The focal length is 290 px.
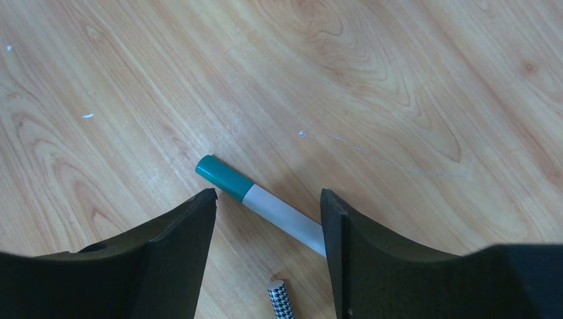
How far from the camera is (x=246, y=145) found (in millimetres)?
155

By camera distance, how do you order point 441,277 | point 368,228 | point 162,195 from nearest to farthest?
point 441,277
point 368,228
point 162,195

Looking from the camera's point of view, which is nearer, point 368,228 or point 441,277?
point 441,277

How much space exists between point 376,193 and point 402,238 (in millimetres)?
66

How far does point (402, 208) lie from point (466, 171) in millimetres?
36

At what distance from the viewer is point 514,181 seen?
0.456ft

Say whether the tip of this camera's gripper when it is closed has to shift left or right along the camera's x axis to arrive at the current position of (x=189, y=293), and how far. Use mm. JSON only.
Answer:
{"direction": "left", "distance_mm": 27}

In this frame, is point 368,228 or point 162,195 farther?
point 162,195

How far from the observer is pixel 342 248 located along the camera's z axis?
3.84 inches

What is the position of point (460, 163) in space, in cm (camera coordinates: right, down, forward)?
(9.1, 0.3, 14.2)

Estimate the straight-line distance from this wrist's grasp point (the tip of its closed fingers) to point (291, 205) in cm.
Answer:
1.5

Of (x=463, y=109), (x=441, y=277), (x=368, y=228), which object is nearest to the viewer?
(x=441, y=277)

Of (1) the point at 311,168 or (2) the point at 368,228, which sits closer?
(2) the point at 368,228

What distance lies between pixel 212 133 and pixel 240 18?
6.3 cm

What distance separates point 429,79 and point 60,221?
0.23 meters

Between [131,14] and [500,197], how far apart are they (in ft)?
0.71

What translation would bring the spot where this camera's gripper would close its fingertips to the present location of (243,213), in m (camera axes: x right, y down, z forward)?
(-0.013, 0.011, 0.009)

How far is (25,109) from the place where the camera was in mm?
171

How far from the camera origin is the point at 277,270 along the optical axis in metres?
0.16

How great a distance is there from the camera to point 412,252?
6.8 cm

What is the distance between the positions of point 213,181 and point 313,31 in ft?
0.31

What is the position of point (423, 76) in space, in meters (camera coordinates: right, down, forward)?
(0.072, -0.040, 0.141)

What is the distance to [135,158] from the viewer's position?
0.16m

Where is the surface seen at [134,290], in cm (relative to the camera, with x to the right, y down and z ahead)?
(-3.4, 3.1, 6.6)

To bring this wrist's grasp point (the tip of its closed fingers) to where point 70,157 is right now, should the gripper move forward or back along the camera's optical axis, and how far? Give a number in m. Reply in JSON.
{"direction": "forward", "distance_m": 0.020}

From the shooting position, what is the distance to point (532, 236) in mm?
140

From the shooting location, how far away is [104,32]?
0.16 metres
